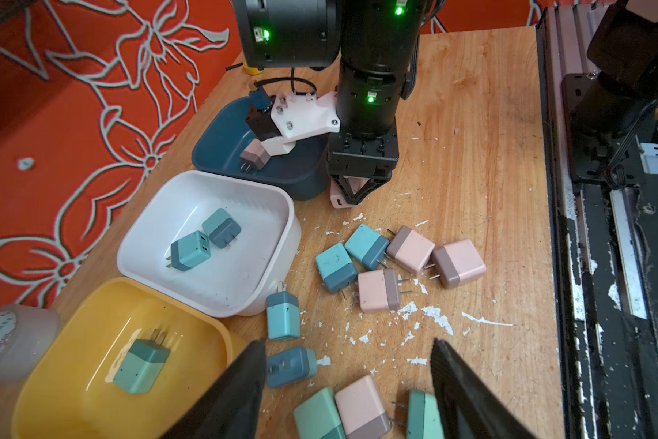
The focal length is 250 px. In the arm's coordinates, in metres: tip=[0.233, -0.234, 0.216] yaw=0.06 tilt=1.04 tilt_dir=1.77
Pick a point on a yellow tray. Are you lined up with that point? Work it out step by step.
Yellow tray: pixel (71, 403)
Going straight down, the gripper lands at: (387, 366)
Gap right in the image ≈ -0.388 m
Gap up in the image ≈ -0.035 m
Image right, in the arm's axes = (cos(yaw), sin(yaw)) = (cos(0.06), sin(0.06)) = (0.998, 0.060)
Image up, in the arm's axes = (-sin(yaw), cos(yaw)) = (-0.060, 0.998)
Move = gap right × image right + gap up × image up = -0.388 × (0.998, 0.060) + (-0.035) × (-0.060, 0.998) = (-0.385, -0.058) m
Target = tip + move = (0.233, -0.234) + (-0.385, -0.058) = (-0.152, -0.292) m
Distance to move = √((-0.385)² + (-0.058)²) = 0.389 m
Lined up (within 0.02 m)? 0.389 ≥ 0.02, so no
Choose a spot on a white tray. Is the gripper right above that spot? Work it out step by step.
White tray: pixel (227, 287)
Going straight down, the gripper lands at: (387, 366)
Gap right in the image ≈ -0.217 m
Gap up in the image ≈ 0.092 m
Image right, in the arm's axes = (cos(yaw), sin(yaw)) = (cos(0.06), sin(0.06)) = (0.998, 0.060)
Image up, in the arm's axes = (-sin(yaw), cos(yaw)) = (-0.060, 0.998)
Move = gap right × image right + gap up × image up = -0.217 × (0.998, 0.060) + 0.092 × (-0.060, 0.998) = (-0.222, 0.079) m
Target = tip + move = (0.233, -0.234) + (-0.222, 0.079) = (0.011, -0.155) m
Distance to move = √((-0.222)² + 0.079²) = 0.236 m
Lined up (within 0.02 m)? 0.236 ≥ 0.02, so no
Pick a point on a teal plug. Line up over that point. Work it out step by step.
Teal plug: pixel (147, 355)
Going straight down, the gripper lands at: (387, 366)
Gap right in the image ≈ -0.286 m
Gap up in the image ≈ 0.011 m
Image right, in the arm's axes = (cos(yaw), sin(yaw)) = (cos(0.06), sin(0.06)) = (0.998, 0.060)
Image up, in the arm's axes = (-sin(yaw), cos(yaw)) = (-0.060, 0.998)
Move = gap right × image right + gap up × image up = -0.286 × (0.998, 0.060) + 0.011 × (-0.060, 0.998) = (-0.286, -0.006) m
Target = tip + move = (0.233, -0.234) + (-0.286, -0.006) = (-0.053, -0.240) m
Distance to move = √((-0.286)² + (-0.006)²) = 0.286 m
Lined up to begin with (within 0.02 m)? 0.286 ≥ 0.02, so no
